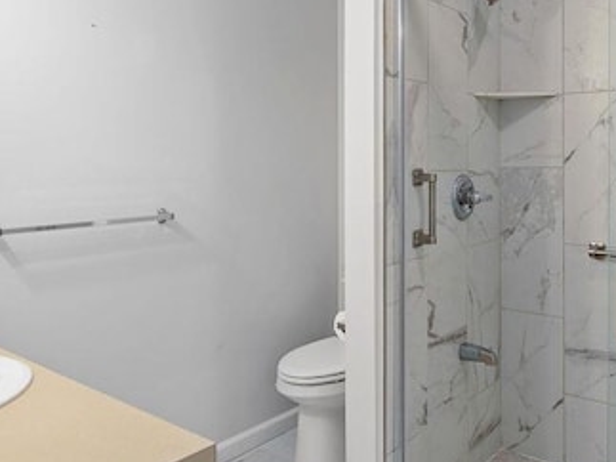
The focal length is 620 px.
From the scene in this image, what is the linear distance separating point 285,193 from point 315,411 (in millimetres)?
972

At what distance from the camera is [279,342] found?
2.94 metres

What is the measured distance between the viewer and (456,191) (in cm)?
232

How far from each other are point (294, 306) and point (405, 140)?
1.22 metres

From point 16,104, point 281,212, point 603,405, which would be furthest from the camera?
point 281,212

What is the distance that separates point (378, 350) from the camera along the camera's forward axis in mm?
2011

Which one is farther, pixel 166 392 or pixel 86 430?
pixel 166 392

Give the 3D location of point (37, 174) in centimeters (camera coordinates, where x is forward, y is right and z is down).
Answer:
(211, -85, -19)

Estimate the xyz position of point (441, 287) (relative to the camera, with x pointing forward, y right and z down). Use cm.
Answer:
(229, 50, 21)

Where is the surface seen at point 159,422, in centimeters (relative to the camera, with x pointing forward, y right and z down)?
(114, -25, 33)

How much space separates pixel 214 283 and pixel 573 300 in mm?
1463

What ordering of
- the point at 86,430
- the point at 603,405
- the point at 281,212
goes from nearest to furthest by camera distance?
the point at 86,430 → the point at 603,405 → the point at 281,212

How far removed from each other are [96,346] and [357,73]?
1299mm

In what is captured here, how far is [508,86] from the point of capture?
253 cm

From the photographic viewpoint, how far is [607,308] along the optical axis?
235cm

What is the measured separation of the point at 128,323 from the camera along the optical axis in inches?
93.7

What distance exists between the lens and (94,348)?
7.51ft

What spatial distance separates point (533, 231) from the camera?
2523 millimetres

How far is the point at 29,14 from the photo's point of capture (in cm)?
204

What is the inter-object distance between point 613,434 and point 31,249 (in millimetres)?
1867

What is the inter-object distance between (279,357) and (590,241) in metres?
1.46

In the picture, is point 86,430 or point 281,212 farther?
point 281,212

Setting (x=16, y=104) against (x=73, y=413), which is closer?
(x=73, y=413)
